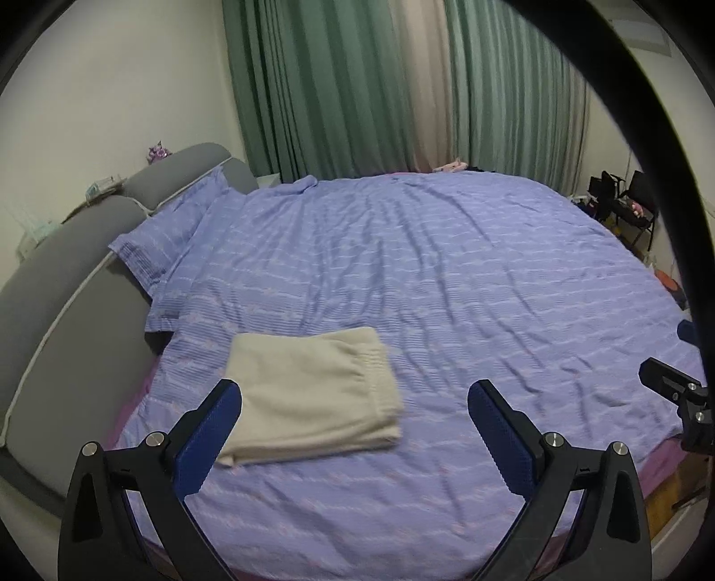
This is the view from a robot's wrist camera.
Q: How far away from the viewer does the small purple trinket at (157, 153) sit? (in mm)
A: 951 mm.
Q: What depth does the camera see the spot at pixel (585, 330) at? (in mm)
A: 478 mm.
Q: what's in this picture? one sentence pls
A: A bedroom seen from a gripper camera, with a folded cream cloth on a lilac striped bed, a grey padded headboard on the left and green curtains behind.
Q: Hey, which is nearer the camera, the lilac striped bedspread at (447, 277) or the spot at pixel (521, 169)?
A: The lilac striped bedspread at (447, 277).
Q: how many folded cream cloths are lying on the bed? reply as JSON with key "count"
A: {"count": 1}
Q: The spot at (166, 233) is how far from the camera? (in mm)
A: 674 mm.
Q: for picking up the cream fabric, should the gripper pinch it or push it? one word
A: Pinch
